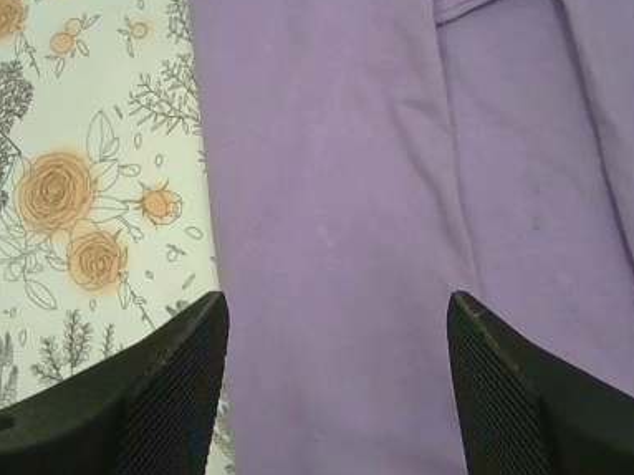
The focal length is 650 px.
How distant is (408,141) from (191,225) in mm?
103

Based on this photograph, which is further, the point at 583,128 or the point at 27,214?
the point at 27,214

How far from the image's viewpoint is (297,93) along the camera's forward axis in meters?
0.295

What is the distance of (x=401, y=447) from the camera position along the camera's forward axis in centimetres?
25.7

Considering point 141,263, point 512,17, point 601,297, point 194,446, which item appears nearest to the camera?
point 194,446

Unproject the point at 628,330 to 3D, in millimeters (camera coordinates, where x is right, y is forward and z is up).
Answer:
(121, 247, -36)

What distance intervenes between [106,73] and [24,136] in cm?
5.1

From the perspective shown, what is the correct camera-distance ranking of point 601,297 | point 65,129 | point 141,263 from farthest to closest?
point 65,129 → point 141,263 → point 601,297

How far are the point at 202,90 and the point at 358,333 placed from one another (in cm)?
13.4

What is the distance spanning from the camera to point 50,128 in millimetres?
320

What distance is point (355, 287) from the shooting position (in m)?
0.273

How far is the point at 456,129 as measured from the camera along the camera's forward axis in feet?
0.907

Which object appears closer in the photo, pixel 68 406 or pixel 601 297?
pixel 68 406

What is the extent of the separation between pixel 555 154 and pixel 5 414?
23.4 cm

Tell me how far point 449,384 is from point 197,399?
15.7 cm

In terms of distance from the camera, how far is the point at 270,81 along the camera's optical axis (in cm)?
29.9

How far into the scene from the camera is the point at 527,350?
0.353 feet

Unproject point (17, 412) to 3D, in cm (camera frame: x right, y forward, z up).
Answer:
(-3.8, 8.4, -2.2)

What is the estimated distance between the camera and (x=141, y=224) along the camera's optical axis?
0.982 feet

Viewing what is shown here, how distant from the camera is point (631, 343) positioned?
0.807 feet

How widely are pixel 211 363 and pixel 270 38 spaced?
0.678 feet

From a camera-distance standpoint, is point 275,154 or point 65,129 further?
point 65,129

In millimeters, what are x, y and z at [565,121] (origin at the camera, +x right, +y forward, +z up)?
(103, 263, 48)
